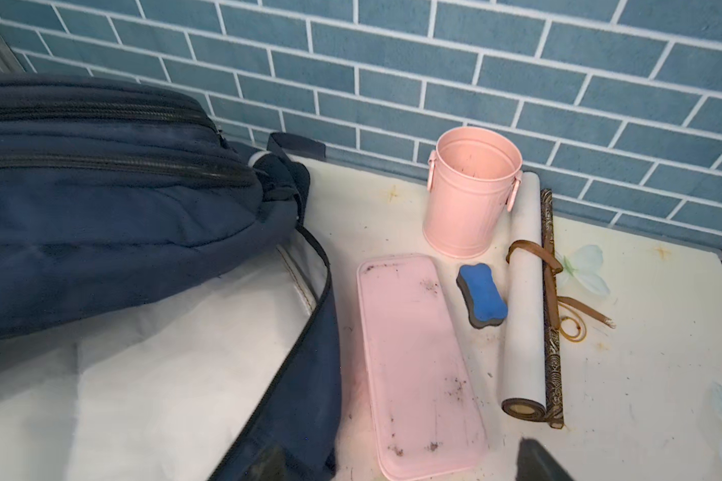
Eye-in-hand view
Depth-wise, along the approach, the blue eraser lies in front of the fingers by 24.7cm.
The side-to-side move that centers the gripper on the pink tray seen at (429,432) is 3.0cm to the right.
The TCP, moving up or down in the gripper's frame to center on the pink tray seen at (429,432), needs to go 15.2cm down.
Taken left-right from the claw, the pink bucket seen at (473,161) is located 10.5cm to the right.
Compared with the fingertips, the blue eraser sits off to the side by 10.2cm to the right.
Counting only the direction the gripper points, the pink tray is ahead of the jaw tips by 12.9cm.
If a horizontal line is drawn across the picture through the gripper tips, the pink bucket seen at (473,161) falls above it.
